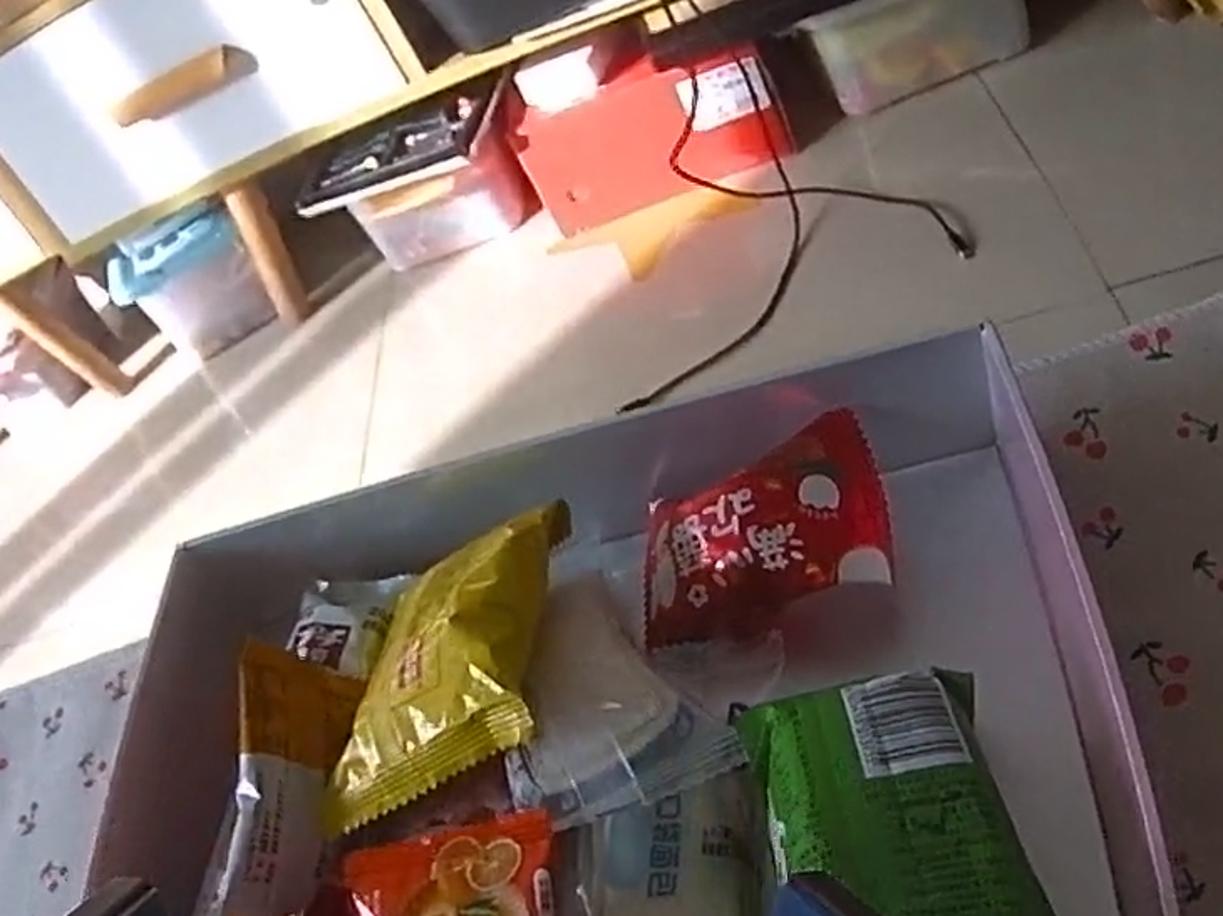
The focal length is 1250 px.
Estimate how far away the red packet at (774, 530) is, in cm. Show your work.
True span: about 6.8 cm
Edge pixels: (643, 582), (883, 487)
Span in the image = sqrt((883 - 643)^2 + (582 - 487)^2) = 258 px
Depth = focal length * true span / span in the image = 1250 * 6.8 / 258 = 32.9 cm
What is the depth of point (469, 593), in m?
0.30
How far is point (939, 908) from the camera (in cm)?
19.7
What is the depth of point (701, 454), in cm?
33.6
